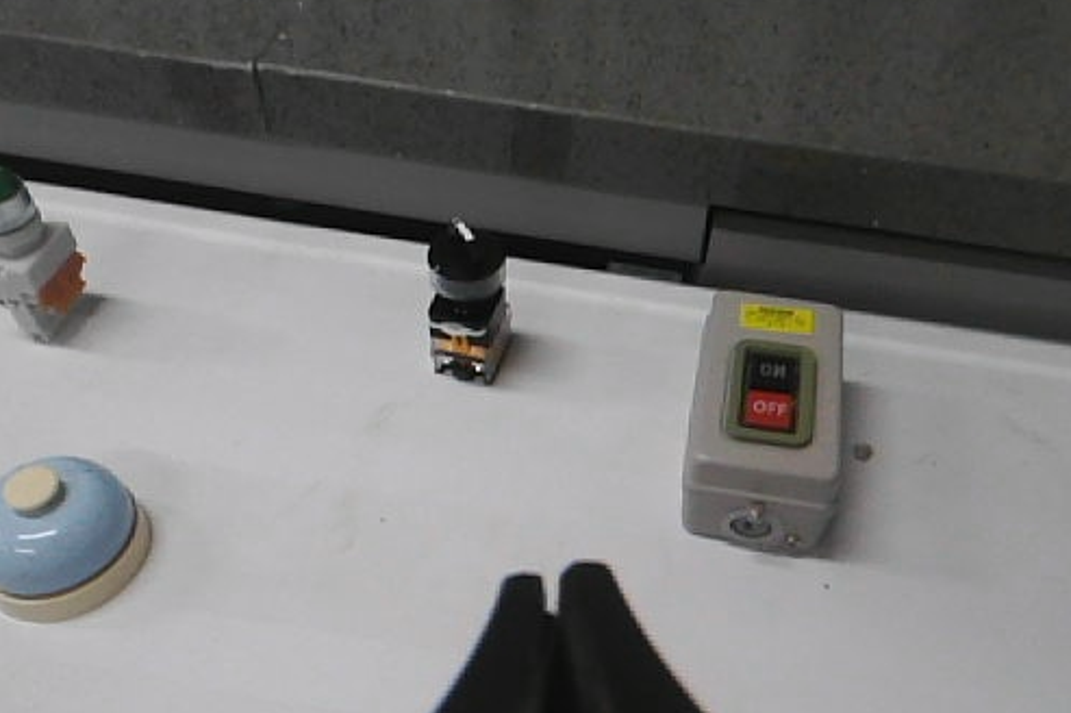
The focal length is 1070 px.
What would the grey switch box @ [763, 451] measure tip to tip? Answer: 0.107 m
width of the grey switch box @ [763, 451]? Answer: 0.057 m
